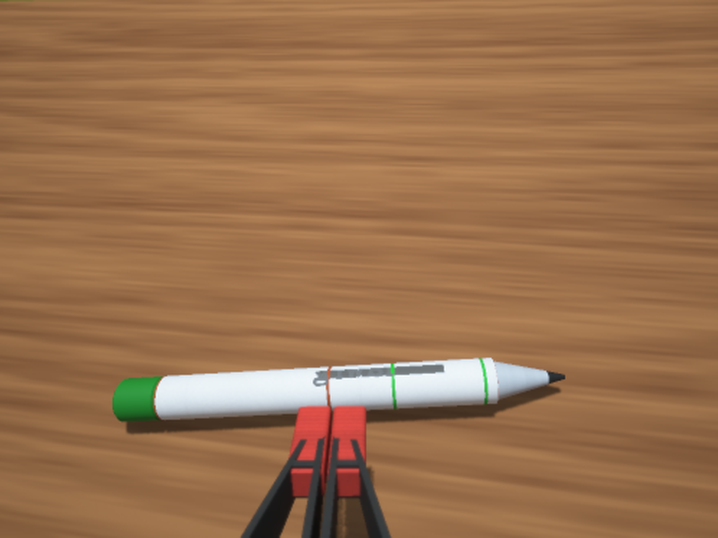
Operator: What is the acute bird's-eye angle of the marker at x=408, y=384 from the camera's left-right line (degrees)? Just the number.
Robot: 1
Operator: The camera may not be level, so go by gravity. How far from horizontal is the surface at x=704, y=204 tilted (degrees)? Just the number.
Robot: 0
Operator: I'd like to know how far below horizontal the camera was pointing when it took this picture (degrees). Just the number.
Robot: 60
